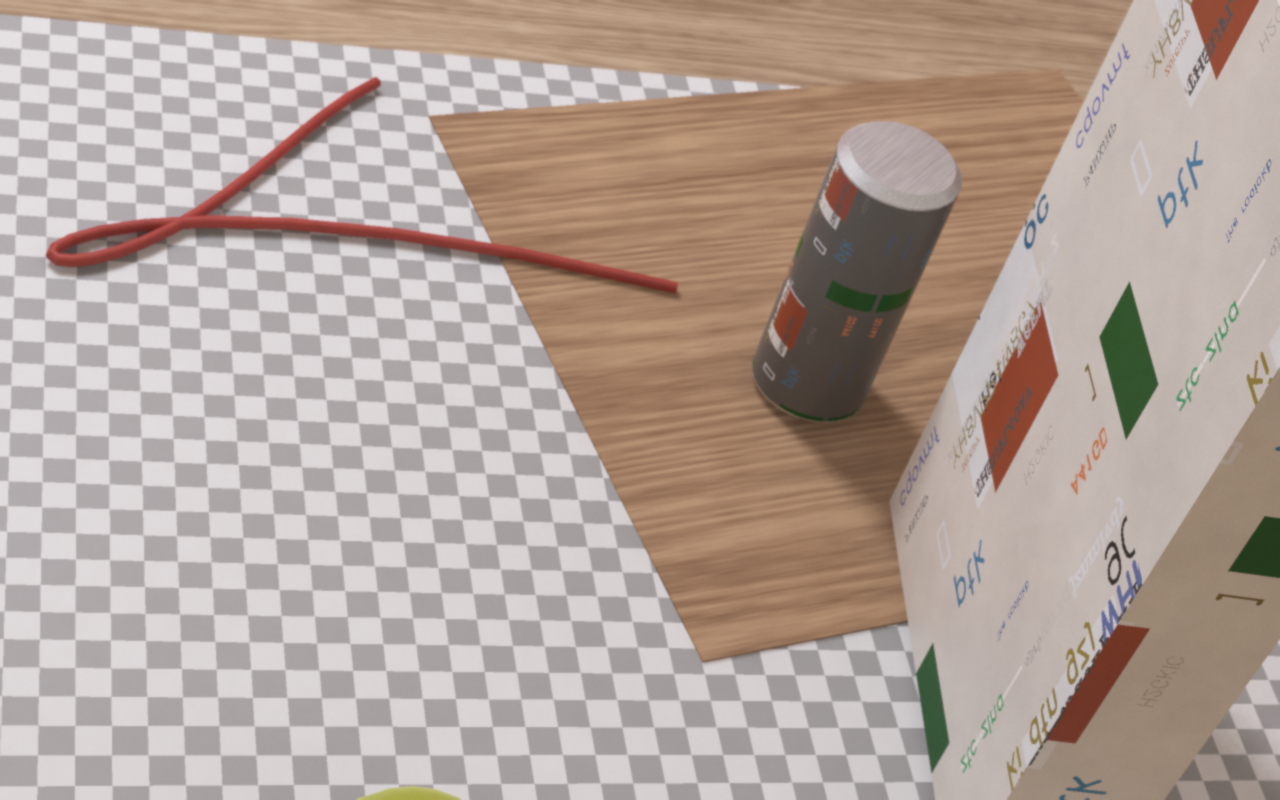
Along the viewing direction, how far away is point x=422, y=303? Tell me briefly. From the lens, point x=422, y=303 is about 0.974 meters away.
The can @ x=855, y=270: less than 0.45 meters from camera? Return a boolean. false
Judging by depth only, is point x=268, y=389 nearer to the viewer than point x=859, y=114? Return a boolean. true
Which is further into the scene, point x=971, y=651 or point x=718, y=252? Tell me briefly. Checking point x=971, y=651 against point x=718, y=252, the farther from the camera turns out to be point x=718, y=252.
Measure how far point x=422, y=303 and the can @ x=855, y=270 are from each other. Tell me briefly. Between point x=422, y=303 and the can @ x=855, y=270, the distance is 0.193 meters.
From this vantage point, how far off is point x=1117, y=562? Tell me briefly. From where the picture was taken, point x=1117, y=562 is about 0.720 meters away.
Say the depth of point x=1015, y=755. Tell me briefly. The z-distance from the camera to point x=1015, y=755 is 0.780 meters.
